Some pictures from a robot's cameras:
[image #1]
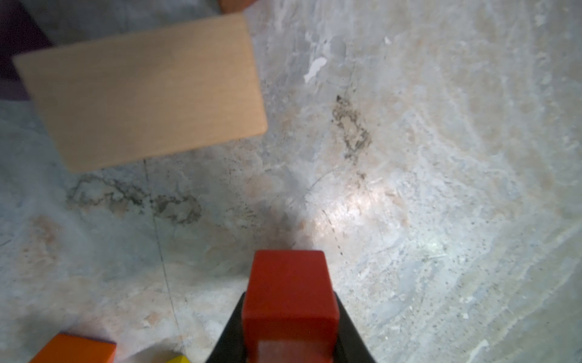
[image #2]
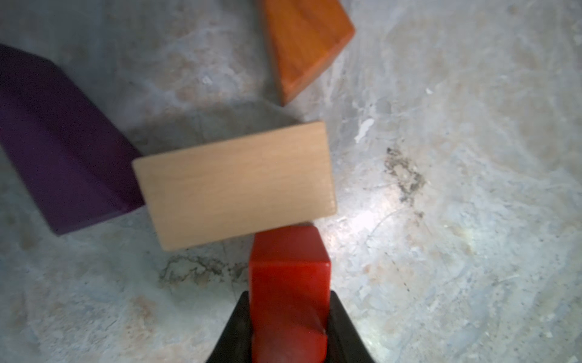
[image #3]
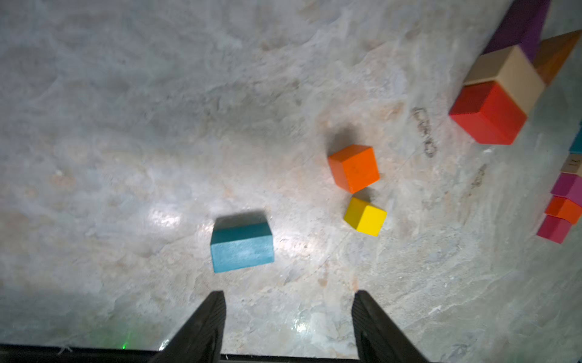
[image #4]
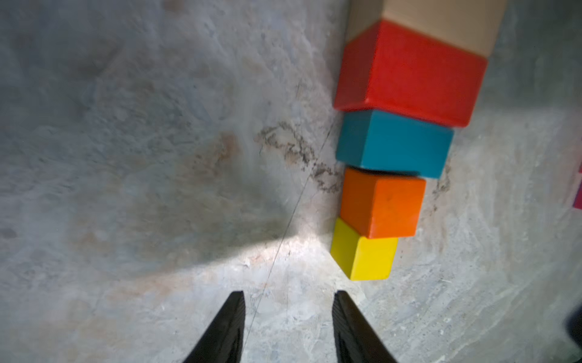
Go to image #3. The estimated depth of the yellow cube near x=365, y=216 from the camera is 19 centimetres.
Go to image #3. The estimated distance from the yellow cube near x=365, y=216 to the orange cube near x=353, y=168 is 5 centimetres.
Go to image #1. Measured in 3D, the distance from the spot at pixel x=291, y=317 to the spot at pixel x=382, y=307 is 9 centimetres.
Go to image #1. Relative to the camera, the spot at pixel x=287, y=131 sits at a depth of 9 centimetres.
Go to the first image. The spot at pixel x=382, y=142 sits 9 centimetres from the camera.
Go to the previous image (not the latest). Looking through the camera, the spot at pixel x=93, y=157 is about 15 centimetres away.
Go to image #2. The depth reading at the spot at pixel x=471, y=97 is 9 centimetres.
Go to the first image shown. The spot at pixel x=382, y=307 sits 12 centimetres from the camera.
